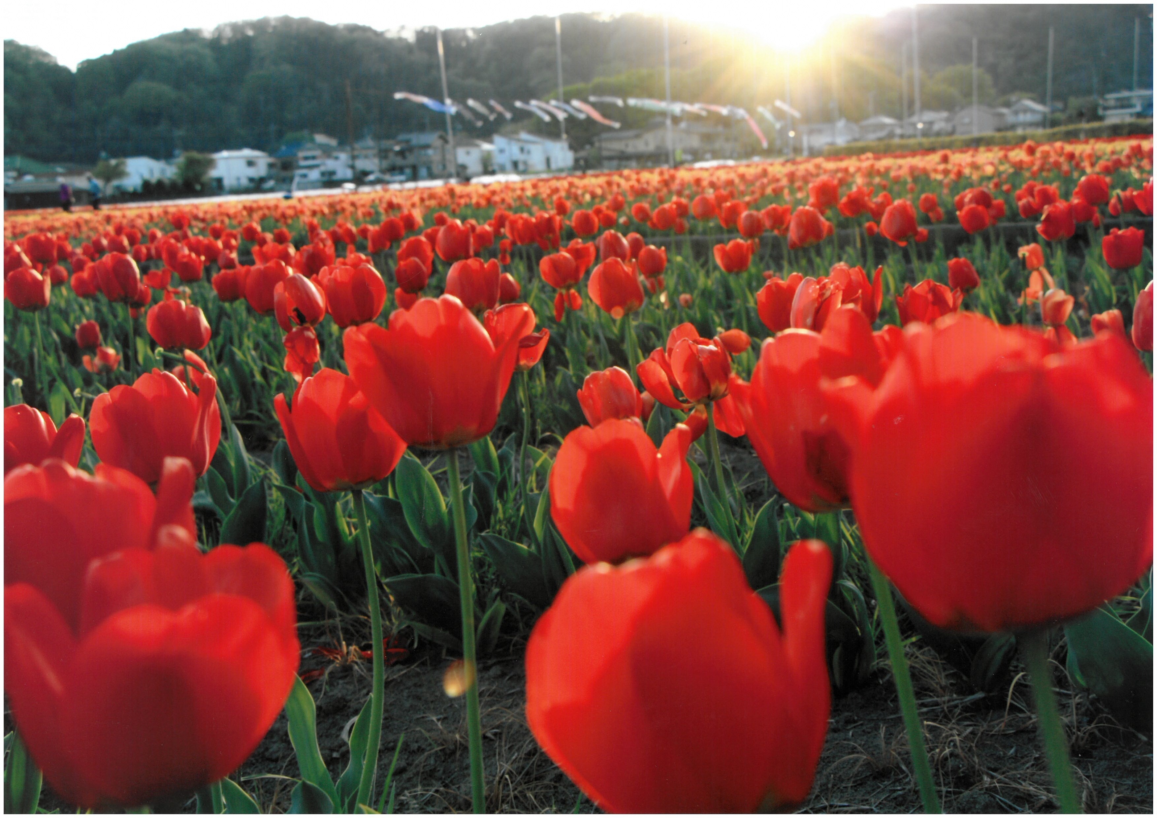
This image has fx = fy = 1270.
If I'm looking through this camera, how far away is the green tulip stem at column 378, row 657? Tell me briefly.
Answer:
68.9cm from the camera.
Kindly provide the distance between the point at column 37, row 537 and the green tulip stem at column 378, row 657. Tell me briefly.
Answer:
Estimated: 18.6cm.
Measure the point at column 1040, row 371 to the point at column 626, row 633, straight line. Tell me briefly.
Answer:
~24.3cm
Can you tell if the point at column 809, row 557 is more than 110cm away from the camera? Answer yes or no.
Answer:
no
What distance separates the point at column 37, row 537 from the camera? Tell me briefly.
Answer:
Looks like 63.7cm.
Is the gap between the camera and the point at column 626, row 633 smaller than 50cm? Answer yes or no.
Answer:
no
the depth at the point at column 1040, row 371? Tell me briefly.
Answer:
62.9cm or so.
